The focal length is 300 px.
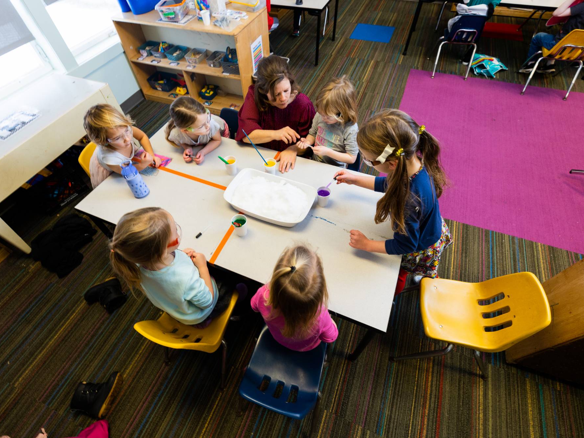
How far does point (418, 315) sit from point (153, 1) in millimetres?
3947

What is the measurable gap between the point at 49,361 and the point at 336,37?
16.9 feet

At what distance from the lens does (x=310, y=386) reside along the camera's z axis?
132cm

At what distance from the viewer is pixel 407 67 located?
13.4ft

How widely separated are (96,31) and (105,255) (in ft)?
8.70

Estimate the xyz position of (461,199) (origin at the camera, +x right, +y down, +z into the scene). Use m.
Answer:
(1.47, -0.17, 2.67)

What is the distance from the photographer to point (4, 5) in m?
2.34

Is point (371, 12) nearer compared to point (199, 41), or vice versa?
point (199, 41)

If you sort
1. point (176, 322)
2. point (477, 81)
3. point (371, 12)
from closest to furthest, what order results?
point (176, 322)
point (477, 81)
point (371, 12)

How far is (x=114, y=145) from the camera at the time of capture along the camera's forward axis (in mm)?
1738

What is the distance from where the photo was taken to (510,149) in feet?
10.1

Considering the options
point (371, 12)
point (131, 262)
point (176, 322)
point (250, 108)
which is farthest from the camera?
point (371, 12)

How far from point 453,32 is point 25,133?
4519 mm

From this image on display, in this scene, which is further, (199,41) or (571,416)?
(199,41)

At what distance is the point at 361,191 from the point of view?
1718 mm

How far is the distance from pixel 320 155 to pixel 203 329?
4.06 feet

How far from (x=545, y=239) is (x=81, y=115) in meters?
3.86

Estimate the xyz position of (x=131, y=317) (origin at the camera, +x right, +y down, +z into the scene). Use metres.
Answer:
(-1.11, 0.68, 2.01)

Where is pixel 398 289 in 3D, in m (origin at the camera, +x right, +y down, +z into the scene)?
(0.62, 0.42, 1.78)

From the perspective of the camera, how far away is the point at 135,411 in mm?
1680

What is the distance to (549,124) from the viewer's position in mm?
3327

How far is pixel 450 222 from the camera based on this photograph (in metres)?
2.53

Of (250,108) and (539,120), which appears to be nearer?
(250,108)
